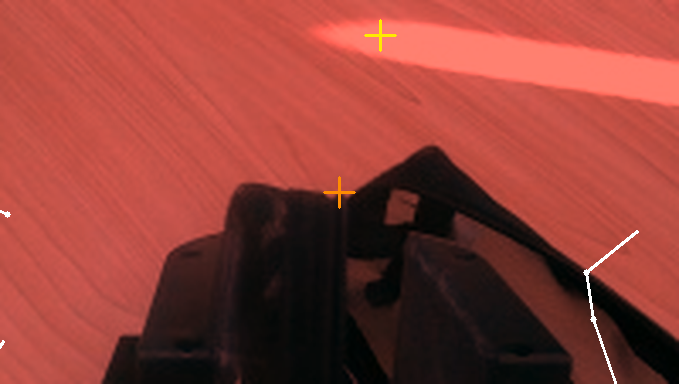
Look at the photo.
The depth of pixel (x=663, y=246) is 288 millimetres.
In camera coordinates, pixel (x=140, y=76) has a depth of 290 millimetres.
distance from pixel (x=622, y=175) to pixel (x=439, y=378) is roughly 245 millimetres
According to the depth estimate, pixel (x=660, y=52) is 375 millimetres from the camera.
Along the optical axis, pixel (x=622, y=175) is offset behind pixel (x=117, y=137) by 45 millimetres.
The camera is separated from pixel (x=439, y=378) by 88 millimetres.
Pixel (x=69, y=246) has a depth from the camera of 230 millimetres.
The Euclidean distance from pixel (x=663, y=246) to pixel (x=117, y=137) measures 205 millimetres.
